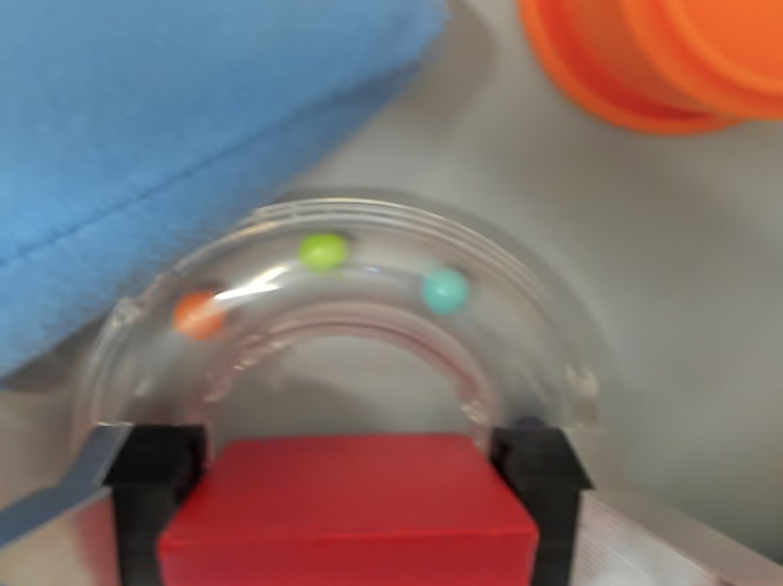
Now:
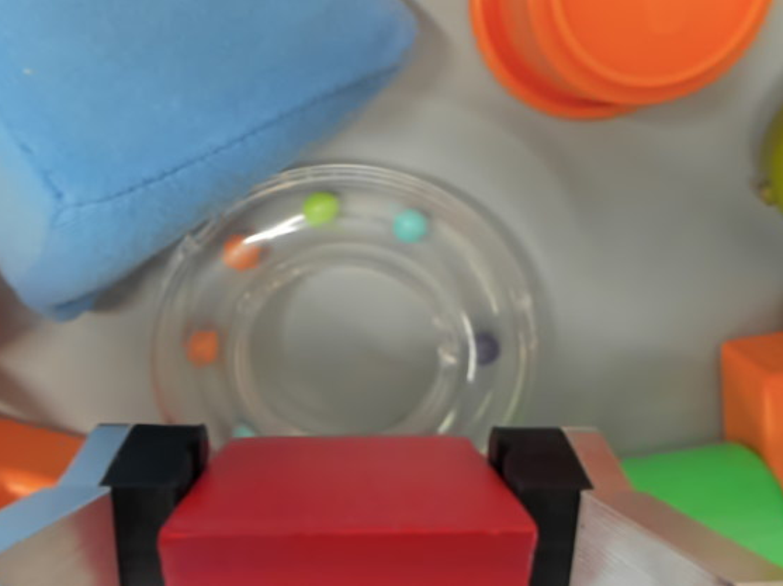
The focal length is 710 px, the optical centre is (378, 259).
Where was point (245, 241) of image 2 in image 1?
[207, 301]
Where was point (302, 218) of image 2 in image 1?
[288, 271]
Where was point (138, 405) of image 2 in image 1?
hidden
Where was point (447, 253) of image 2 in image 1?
[483, 319]
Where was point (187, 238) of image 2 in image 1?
[124, 300]
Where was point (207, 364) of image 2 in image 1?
hidden
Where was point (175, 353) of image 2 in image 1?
hidden
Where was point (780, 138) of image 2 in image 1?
out of view
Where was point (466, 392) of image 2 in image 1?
hidden
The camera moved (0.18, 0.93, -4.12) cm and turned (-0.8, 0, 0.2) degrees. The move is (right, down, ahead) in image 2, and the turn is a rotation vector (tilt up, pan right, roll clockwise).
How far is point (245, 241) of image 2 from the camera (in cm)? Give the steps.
Match in image 1: (207, 301)
Lens distortion: small
Corrected for the turn = (207, 301) rotated by (0.8, 0, -0.2) degrees = (207, 292)
Disparity in y = 292 - 241 = 51 px
Pixels from centre = 292 - 259 = 33 px
Depth = (focal length * move down - pixels from centre * move ahead) / disparity = (710 * 0.93 - 33 * (-4.12)) / 51 = (660.3 - (-135.96)) / 51 = 796.26 / 51 = 15.6 cm
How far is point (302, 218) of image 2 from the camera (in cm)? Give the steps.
Match in image 1: (288, 271)
Lens distortion: small
Corrected for the turn = (288, 271) rotated by (0.8, 0, -0.2) degrees = (288, 261)
Disparity in y = 261 - 218 = 43 px
Pixels from centre = 261 - 259 = 2 px
Depth = (focal length * move down - pixels from centre * move ahead) / disparity = (710 * 0.93 - 2 * (-4.12)) / 43 = (660.3 - (-8.24)) / 43 = 668.54 / 43 = 15.5 cm
